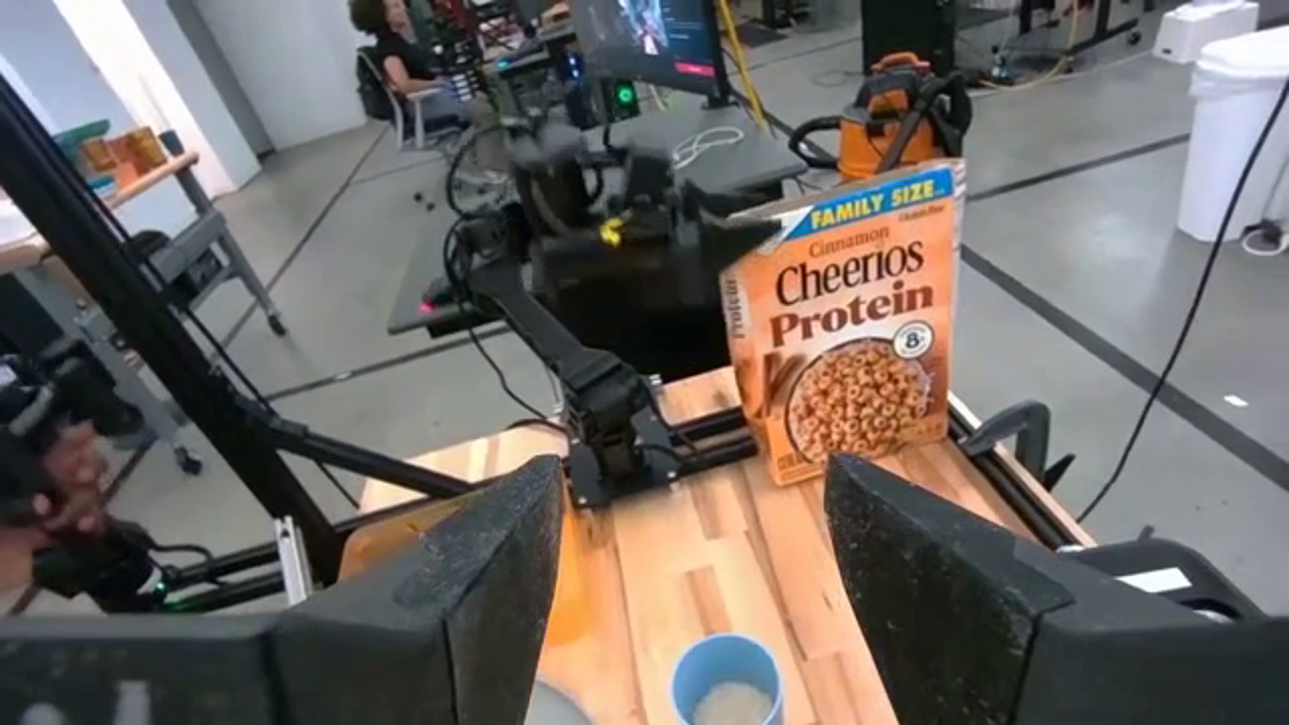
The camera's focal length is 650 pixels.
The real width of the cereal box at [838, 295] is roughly 23 centimetres.
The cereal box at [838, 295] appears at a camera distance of 62 centimetres.
